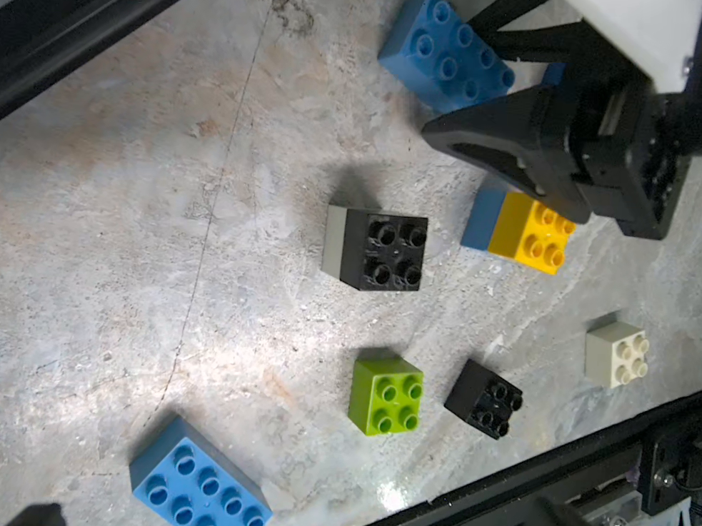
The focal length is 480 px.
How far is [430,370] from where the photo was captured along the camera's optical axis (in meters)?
0.29

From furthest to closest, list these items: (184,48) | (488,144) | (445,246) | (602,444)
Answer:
(602,444) → (445,246) → (488,144) → (184,48)

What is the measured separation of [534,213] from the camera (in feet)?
0.81

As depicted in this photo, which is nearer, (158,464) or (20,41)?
(20,41)

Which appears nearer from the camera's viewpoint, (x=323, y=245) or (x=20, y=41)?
(x=20, y=41)

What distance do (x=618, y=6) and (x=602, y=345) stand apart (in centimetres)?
24.0

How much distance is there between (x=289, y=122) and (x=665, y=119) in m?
0.14

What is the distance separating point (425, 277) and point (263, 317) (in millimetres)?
95

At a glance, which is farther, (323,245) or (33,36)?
(323,245)

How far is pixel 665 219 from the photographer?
0.20 m

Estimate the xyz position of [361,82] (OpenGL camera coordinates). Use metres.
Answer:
(0.004, 0.081, -0.232)

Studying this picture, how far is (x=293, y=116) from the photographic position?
0.22 metres

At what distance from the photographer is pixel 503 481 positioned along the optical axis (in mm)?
333

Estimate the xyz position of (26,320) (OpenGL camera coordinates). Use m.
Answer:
(-0.131, -0.022, -0.179)

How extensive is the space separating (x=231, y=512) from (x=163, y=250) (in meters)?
0.12

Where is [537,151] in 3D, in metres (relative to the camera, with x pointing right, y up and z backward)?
(0.071, 0.041, -0.197)

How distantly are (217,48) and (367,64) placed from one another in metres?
0.07

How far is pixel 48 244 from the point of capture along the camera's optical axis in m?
0.18

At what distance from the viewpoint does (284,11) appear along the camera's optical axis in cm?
20.7

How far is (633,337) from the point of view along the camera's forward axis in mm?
340

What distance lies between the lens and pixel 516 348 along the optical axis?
12.51 inches

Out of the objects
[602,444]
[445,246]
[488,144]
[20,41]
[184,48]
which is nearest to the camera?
[20,41]

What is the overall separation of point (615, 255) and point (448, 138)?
0.18 m
